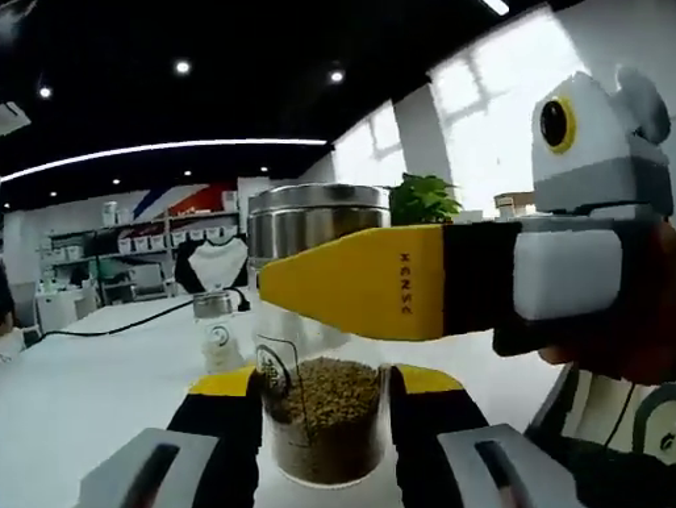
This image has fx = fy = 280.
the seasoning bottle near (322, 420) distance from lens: 8.4 centimeters
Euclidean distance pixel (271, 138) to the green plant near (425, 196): 347.6 centimeters
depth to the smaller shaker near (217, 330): 25.7 centimeters
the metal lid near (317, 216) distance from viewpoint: 7.8 centimeters
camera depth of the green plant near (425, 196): 89.7 centimeters
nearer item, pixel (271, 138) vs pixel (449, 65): Pixel (449, 65)
